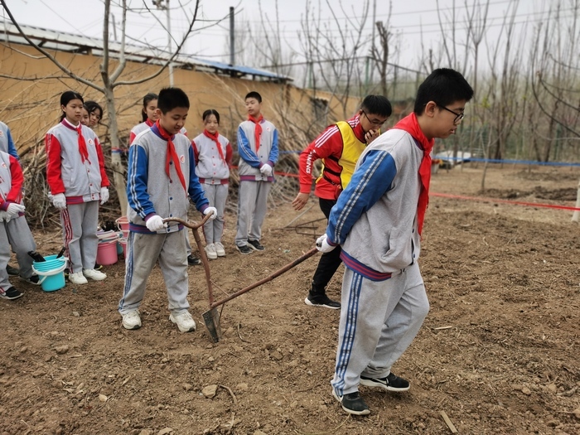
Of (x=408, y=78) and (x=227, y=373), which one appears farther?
(x=408, y=78)

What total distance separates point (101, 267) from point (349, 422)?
3.33 meters

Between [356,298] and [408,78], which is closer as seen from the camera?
[356,298]

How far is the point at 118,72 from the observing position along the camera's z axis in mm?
4500

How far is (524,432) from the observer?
2.16m

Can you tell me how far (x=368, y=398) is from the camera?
2383mm

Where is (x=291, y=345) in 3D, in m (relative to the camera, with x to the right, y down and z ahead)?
(0.01, 0.91, 2.98)

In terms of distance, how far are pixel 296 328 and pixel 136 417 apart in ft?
4.38

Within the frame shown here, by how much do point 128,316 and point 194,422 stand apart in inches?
49.4

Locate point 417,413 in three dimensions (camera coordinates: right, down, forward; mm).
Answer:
(686, 1055, 2268)

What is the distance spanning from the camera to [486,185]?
10.6 metres

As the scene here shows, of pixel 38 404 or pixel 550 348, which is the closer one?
pixel 38 404

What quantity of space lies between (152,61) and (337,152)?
805 centimetres

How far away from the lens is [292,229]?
248 inches

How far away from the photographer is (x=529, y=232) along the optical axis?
560 centimetres

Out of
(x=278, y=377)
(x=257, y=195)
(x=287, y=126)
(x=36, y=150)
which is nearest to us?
(x=278, y=377)

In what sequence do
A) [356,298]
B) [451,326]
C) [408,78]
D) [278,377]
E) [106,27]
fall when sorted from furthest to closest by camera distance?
[408,78] → [106,27] → [451,326] → [278,377] → [356,298]

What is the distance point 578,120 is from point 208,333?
1574 centimetres

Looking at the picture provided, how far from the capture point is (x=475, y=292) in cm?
384

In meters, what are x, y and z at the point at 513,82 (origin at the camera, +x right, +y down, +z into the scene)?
(7.14, -4.32, 13.45)

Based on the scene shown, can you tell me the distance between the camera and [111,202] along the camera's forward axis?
6.74 metres

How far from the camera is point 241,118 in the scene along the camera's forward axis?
1010 centimetres

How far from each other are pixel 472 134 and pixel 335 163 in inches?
559
